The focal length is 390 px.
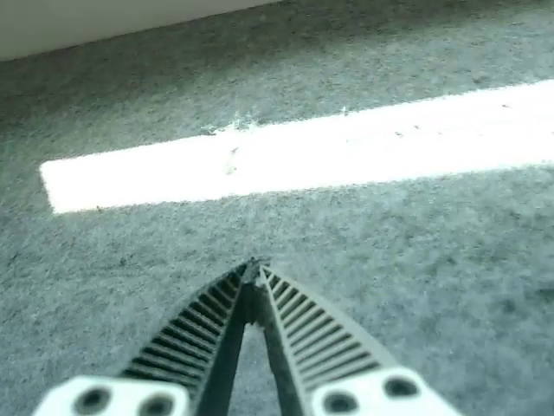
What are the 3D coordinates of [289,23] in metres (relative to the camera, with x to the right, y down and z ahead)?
(0.012, -0.176, 0.374)

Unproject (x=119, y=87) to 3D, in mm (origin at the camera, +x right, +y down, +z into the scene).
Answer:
(-149, -114, 372)

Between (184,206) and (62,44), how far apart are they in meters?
0.315

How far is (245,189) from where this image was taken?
266mm

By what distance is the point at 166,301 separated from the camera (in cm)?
22.9

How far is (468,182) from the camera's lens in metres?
0.233

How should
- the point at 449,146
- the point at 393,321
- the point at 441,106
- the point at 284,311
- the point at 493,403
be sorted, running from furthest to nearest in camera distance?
the point at 441,106
the point at 449,146
the point at 393,321
the point at 493,403
the point at 284,311

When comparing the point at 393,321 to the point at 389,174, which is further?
the point at 389,174

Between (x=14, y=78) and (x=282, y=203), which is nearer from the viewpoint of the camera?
(x=282, y=203)

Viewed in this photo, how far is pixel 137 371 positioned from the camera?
0.075 meters

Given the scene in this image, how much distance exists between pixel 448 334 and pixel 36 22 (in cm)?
49.5

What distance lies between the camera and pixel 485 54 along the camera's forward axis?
0.293m

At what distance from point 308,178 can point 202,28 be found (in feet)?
0.783

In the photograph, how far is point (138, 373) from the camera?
0.074 m

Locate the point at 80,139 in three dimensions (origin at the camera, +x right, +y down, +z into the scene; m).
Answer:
(-0.170, -0.060, 0.338)

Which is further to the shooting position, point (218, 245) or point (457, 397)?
point (218, 245)

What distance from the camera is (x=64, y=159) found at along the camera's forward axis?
0.327m

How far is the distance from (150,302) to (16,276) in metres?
0.108

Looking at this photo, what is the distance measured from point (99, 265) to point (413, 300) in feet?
0.635

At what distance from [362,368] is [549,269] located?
0.168 metres

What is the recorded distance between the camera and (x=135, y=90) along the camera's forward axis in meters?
0.364

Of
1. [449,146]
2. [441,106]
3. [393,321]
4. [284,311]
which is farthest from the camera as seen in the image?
[441,106]

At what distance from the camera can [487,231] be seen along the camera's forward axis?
0.213m
